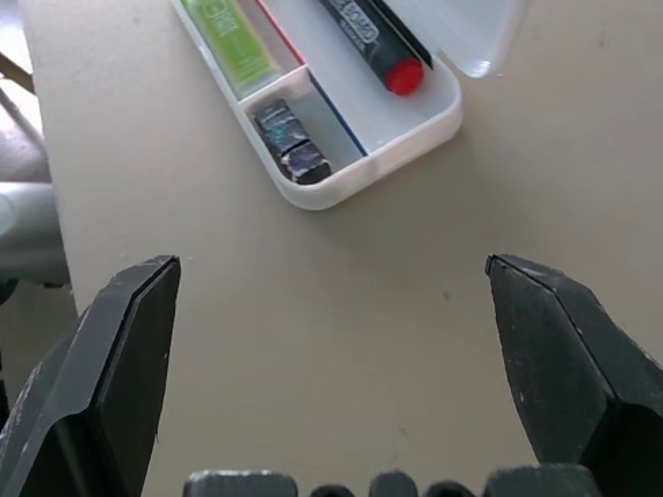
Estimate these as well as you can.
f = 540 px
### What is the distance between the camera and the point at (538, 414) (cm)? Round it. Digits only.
10

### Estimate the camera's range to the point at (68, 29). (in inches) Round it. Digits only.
13

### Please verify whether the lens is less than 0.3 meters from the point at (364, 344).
yes

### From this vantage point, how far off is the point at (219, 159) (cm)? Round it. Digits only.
26

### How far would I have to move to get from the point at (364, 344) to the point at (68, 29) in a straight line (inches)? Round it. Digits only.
11

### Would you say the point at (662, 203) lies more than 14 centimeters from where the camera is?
yes

